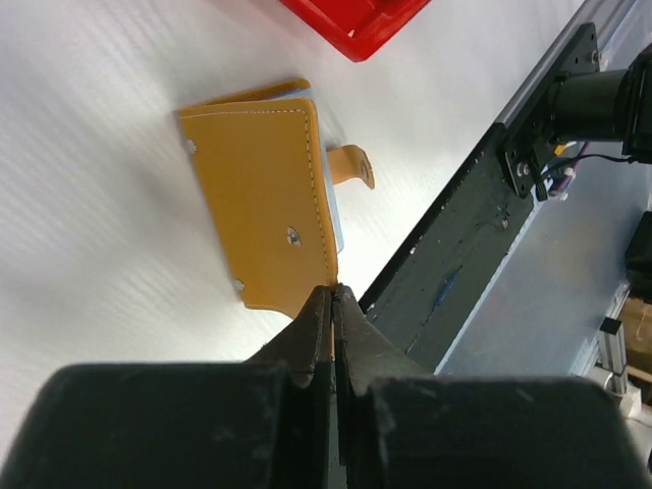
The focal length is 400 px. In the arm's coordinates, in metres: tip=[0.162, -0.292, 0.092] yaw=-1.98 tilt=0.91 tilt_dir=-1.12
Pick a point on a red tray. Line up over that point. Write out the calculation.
Red tray: pixel (357, 25)
Spot straight below the gripper: (283, 275)
Error right in the picture: about 0.047 m
Error up in the picture: about 0.111 m
Picture right, in the arm's axes = (cos(yaw), sin(yaw)) = (cos(-1.98), sin(-1.98)) = (-0.398, -0.917)
Picture up, in the arm's axes = (-sin(yaw), cos(yaw)) = (0.917, -0.398)
Move = error right * picture right + error up * picture up = 0.047 * (-0.398, -0.917) + 0.111 * (0.917, -0.398) = (0.083, -0.087) m
Goal = tip + move = (0.162, -0.292) + (0.083, -0.087) = (0.245, -0.379) m
Distance to move = sqrt(0.083^2 + (-0.087)^2) = 0.120 m
Lined up before moving (within 0.02 m)? 0.120 >= 0.02, so no
